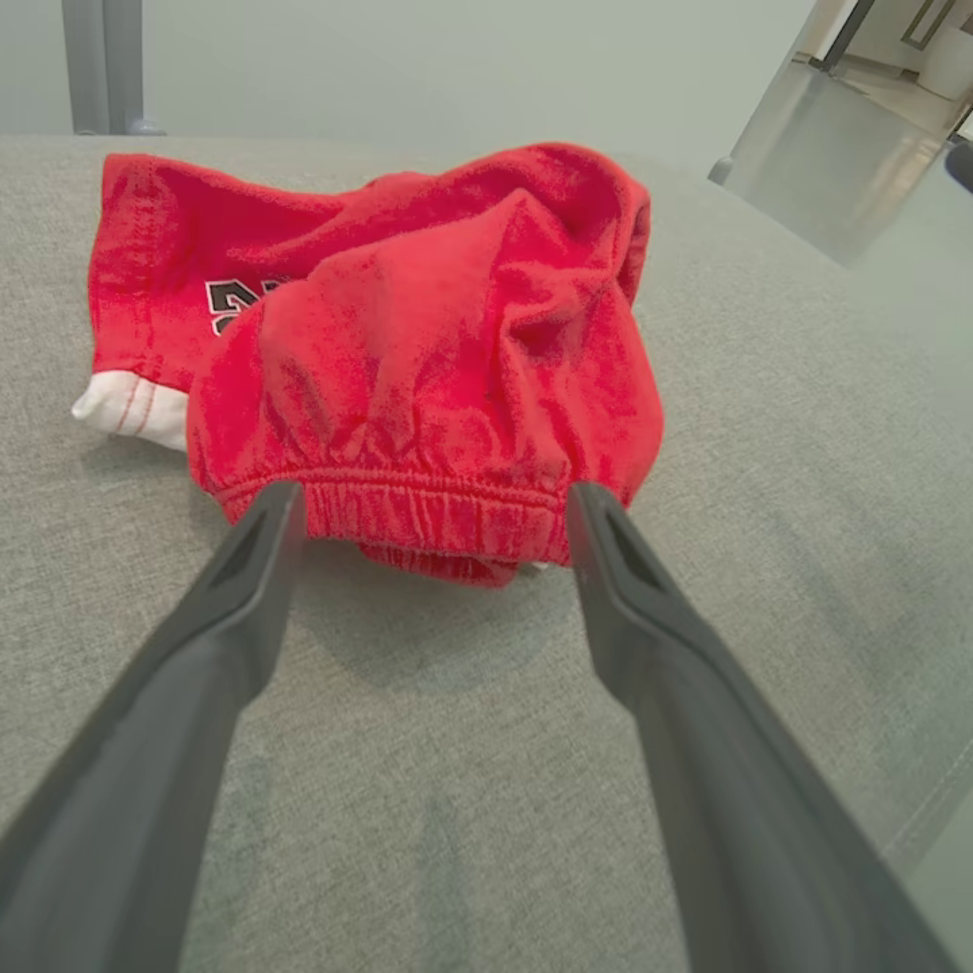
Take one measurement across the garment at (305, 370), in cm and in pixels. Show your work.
Physical size ~ 15.3 cm
Endpoints: (95, 376), (648, 362)
Size in pixels = sqrt((648 - 95)**2 + (376 - 362)**2) = 553 px
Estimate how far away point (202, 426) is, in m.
0.177
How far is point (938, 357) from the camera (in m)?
0.448
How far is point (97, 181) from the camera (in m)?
0.319
